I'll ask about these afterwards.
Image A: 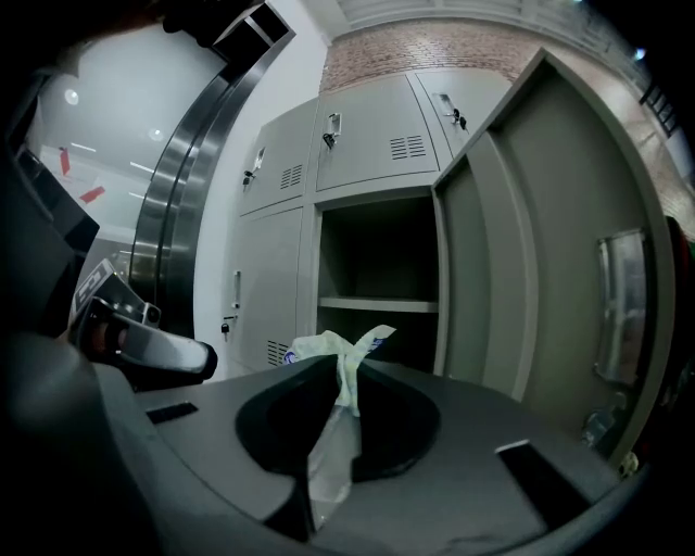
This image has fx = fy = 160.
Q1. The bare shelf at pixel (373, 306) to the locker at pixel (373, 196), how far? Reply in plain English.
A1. Straight line: 22.4 cm.

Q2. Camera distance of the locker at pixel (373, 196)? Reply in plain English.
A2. Roughly 30.9 cm.

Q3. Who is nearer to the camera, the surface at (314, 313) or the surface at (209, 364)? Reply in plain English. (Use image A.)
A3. That would be the surface at (209, 364).

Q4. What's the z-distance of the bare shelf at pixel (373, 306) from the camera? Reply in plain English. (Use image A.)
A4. Maybe 33.1 cm.

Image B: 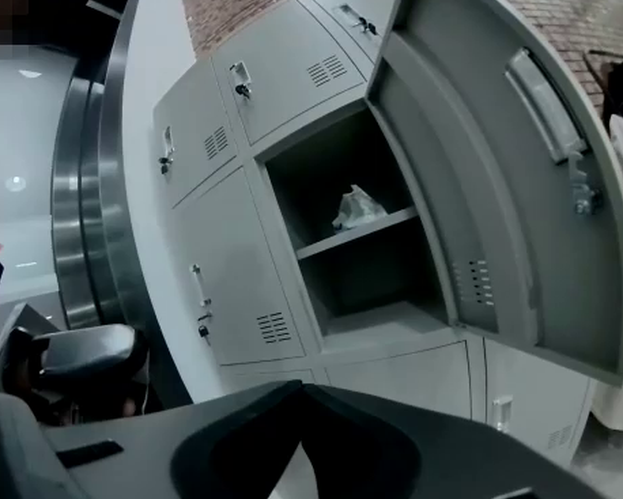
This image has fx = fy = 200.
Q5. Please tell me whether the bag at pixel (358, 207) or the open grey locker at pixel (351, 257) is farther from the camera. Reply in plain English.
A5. The open grey locker is deeper.

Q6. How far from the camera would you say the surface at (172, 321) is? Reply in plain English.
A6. Close to 46.0 cm.

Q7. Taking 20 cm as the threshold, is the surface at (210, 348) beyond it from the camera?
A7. yes

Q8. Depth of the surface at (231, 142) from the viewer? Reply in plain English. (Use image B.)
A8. Its depth is about 44.0 cm.

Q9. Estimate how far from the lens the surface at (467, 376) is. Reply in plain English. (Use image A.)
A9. Estimated at 17.1 cm.

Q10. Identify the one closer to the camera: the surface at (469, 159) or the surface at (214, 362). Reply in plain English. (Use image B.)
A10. The surface at (469, 159) is nearer the lens.

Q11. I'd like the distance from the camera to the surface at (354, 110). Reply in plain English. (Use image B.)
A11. 36.1 cm.

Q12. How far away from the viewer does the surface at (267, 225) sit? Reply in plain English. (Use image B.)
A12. I'd say 40.8 cm.

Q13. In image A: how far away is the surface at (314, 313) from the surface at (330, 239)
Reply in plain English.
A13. 22.8 cm

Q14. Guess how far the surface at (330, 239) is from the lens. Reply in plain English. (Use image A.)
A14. Roughly 47.2 cm.

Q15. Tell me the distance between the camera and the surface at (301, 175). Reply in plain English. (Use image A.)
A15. Roughly 37.4 cm from the viewpoint.

